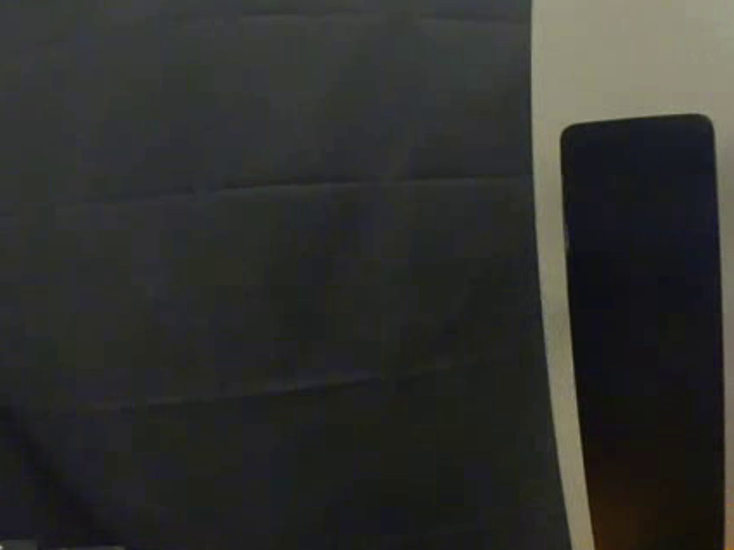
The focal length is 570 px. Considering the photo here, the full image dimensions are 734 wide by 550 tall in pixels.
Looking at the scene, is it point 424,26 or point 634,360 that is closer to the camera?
point 634,360

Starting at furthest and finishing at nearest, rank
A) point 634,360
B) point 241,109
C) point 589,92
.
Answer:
1. point 241,109
2. point 589,92
3. point 634,360

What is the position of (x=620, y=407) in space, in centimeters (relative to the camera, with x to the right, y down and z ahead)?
(5.2, 3.2, 10.4)

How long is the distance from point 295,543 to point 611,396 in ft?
2.038

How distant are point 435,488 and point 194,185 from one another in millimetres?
484

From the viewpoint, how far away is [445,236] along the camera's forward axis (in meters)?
0.645

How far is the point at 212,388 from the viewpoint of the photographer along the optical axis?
0.610 m

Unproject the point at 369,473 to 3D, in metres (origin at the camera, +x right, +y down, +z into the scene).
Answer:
(-0.014, 0.255, 0.624)

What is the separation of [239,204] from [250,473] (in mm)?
328

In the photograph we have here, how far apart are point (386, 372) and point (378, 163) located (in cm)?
26.7

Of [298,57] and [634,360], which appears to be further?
[298,57]

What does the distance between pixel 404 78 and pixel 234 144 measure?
0.708 ft

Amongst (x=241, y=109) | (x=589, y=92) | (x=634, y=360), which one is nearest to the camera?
(x=634, y=360)

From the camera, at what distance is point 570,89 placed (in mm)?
154

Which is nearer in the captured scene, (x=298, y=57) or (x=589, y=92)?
(x=589, y=92)

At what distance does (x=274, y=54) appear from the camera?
23.98 inches

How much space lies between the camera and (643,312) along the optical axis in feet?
0.326

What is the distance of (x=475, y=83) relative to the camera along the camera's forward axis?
64.7 centimetres

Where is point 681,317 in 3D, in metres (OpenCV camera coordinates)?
(0.060, 0.009, 0.094)

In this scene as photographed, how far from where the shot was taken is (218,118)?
0.602m

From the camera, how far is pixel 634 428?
0.102 m

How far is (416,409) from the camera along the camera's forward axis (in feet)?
2.097

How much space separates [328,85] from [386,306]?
0.298 meters
